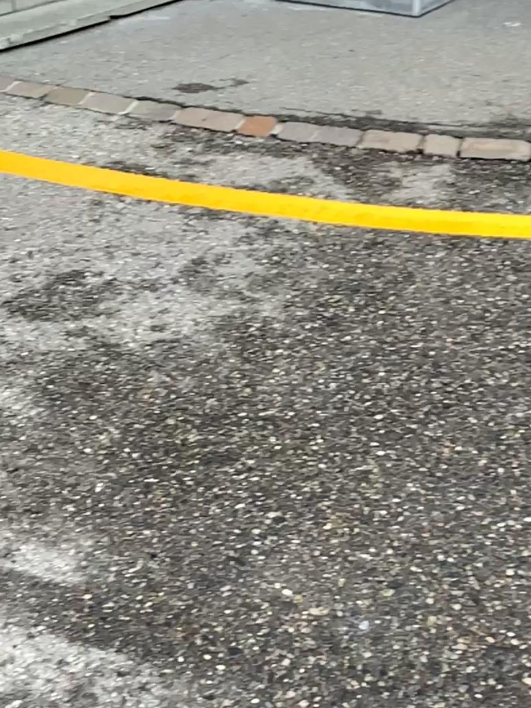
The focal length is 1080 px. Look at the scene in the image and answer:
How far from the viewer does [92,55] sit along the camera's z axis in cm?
494

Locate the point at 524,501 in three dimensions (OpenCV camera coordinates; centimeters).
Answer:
(54, 31, 220)

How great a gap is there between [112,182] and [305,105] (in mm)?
953

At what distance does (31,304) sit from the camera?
9.84 feet

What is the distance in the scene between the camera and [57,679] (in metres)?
1.85

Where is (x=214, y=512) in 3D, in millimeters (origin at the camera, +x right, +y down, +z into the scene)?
(-106, 327, 2217)

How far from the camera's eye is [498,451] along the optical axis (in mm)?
2349

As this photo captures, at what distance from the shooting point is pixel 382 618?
76.4 inches

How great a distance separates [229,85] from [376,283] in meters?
1.77

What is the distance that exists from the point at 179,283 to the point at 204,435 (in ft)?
2.48

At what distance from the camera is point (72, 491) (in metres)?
2.29

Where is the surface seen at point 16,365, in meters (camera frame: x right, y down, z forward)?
(-0.63, 0.03, 2.72)

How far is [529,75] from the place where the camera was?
4.49m

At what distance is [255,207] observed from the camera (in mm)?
3514

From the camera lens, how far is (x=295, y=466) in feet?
7.65

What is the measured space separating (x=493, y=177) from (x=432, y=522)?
1.79 m
